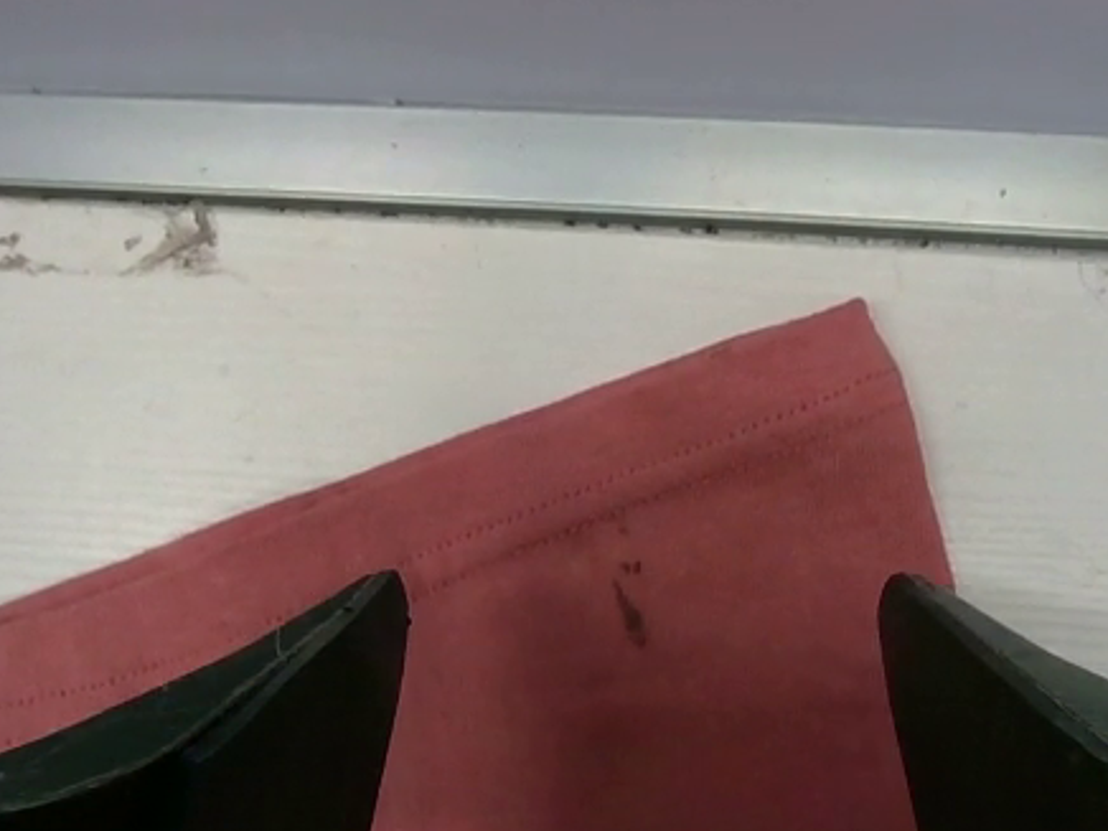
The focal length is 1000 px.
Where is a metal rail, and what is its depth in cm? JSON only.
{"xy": [631, 171], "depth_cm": 18.7}
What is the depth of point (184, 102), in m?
0.195
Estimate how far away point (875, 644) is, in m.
0.167
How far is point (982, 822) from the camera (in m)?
0.106
